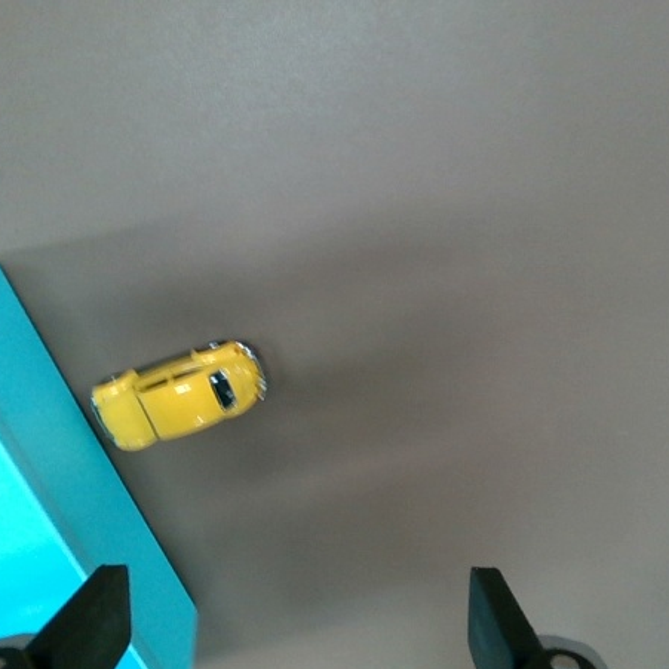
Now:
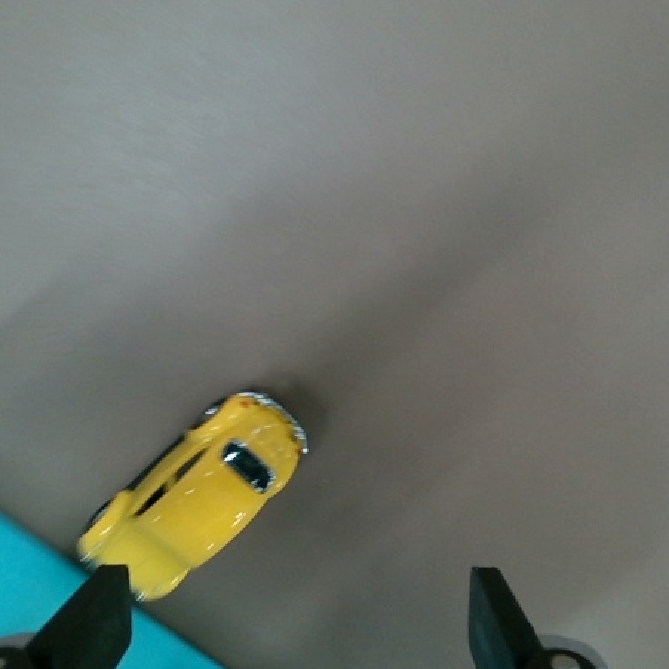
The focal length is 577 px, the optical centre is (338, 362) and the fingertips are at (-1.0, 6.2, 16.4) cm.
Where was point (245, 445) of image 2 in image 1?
[226, 377]
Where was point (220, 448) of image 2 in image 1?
[210, 372]
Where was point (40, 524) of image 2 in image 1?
[71, 371]
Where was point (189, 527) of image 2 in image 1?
[168, 413]
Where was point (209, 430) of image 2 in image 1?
[207, 358]
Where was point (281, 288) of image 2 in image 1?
[292, 288]
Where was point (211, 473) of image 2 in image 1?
[197, 386]
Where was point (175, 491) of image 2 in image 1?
[170, 387]
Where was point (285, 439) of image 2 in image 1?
[252, 385]
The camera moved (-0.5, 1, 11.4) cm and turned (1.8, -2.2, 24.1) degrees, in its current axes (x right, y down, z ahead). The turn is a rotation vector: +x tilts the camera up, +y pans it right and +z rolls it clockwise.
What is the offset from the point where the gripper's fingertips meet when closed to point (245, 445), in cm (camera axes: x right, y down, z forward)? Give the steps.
Same point in image 1: (226, 377)
Lens distortion: small
Corrected for the turn = (226, 377) rotated by (-1.8, 2.2, -24.1) degrees = (267, 434)
Shift in x = 267 - 245 = 22 px
Pixels from centre = 267 - 338 = -71 px
Depth = (focal length × move right - pixels from centre × move ahead) / shift = (577 × (-0.5) - (-71) × 11.4) / 22 = (-288.5 - (-809.4)) / 22 = 520.9 / 22 = 23.7 cm
Right of the camera = (x - centre x) × depth / focal length = (245 - 338) × 23.7 / 577 = -3.8 cm
Down from the camera = (y - centre y) × depth / focal length = (445 - 362) × 23.7 / 577 = 3.4 cm
From the fingertips = (right, down, depth) - fingertips = (-3.8, 3.4, 23.7) - (-1.0, 6.2, 16.4) = (-2.8, -2.8, 7.3) cm
Is that point where the fingertips would close? no
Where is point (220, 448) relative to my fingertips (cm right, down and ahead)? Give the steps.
Same point in image 1: (210, 372)
Lens distortion: small
Corrected for the turn = (210, 372) rotated by (-1.8, 2.2, -24.1) degrees = (251, 436)
Shift in x = 251 - 220 = 31 px
Pixels from centre = 251 - 338 = -87 px
Depth = (focal length × move right - pixels from centre × move ahead) / shift = (577 × (-0.5) - (-87) × 11.4) / 31 = (-288.5 - (-991.8)) / 31 = 703.3 / 31 = 22.7 cm
Right of the camera = (x - centre x) × depth / focal length = (220 - 338) × 22.7 / 577 = -4.6 cm
Down from the camera = (y - centre y) × depth / focal length = (448 - 362) × 22.7 / 577 = 3.4 cm
From the fingertips = (right, down, depth) - fingertips = (-4.6, 3.4, 22.7) - (-1.0, 6.2, 16.4) = (-3.6, -2.8, 6.3) cm
Is that point where the fingertips would close? no
